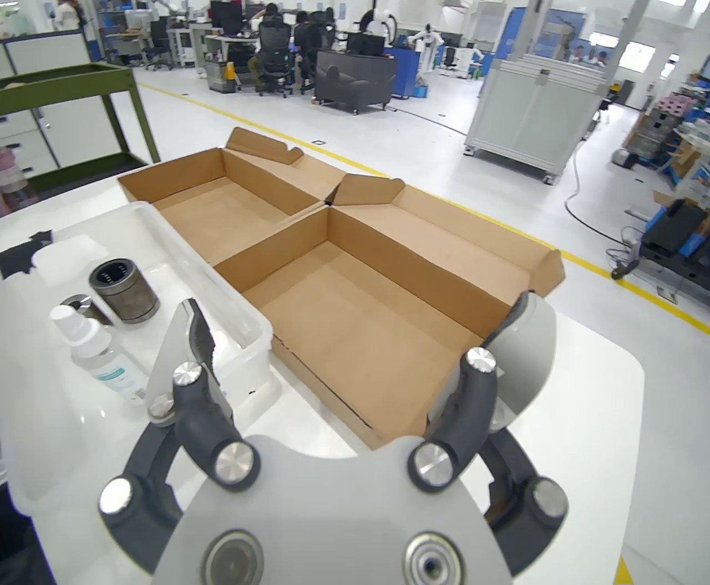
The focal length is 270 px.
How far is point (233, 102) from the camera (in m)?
3.456
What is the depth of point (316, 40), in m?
3.690
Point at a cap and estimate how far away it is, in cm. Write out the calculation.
Position in the image: (82, 334)
Opposite edges: (56, 306), (100, 352)
Size in the image = √((100 - 56)² + (352 - 306)²) = 64 px
Actual size ≈ 4.8 cm
Depth = focal length × actual size / size in the image = 270 × 4.8 / 64 = 20.2 cm
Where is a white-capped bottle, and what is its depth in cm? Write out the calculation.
Position in the image: (97, 352)
Opposite edges: (84, 370), (115, 339)
Size in the image = √((115 - 84)² + (370 - 339)²) = 44 px
Actual size ≈ 3.5 cm
Depth = focal length × actual size / size in the image = 270 × 3.5 / 44 = 21.5 cm
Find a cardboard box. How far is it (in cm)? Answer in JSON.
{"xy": [373, 291], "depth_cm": 40.4}
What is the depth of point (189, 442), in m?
0.066
